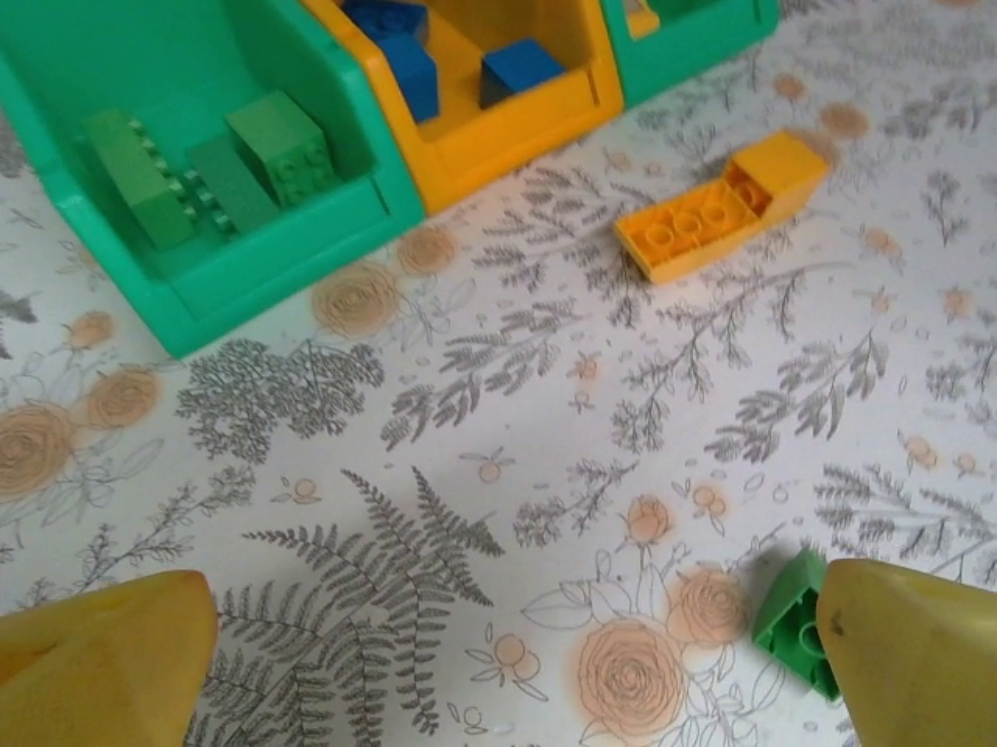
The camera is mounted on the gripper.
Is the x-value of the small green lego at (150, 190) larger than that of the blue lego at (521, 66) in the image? No
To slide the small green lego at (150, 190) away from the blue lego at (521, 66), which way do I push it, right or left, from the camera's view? Left
